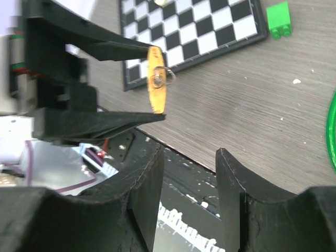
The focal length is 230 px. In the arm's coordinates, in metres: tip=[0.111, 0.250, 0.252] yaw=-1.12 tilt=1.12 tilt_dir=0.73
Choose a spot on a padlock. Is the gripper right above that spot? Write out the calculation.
Padlock: at (156, 79)
Spot straight below the gripper: (267, 159)
Error right in the picture ≈ -0.059 m
Error up in the picture ≈ 0.073 m
Picture right, in the arm's axes = (cos(yaw), sin(yaw)) = (cos(-1.12), sin(-1.12)) = (0.436, -0.900)
Picture up, in the arm's axes = (-sin(yaw), cos(yaw)) = (0.900, 0.436)
Move = error right * picture right + error up * picture up = -0.059 * (0.436, -0.900) + 0.073 * (0.900, 0.436) = (0.040, 0.085) m
Goal = tip + move = (0.111, 0.250) + (0.040, 0.085) = (0.151, 0.335) m
Length of the move = sqrt(0.040^2 + 0.085^2) = 0.094 m
Lined up (within 0.02 m)? 0.094 >= 0.02, so no
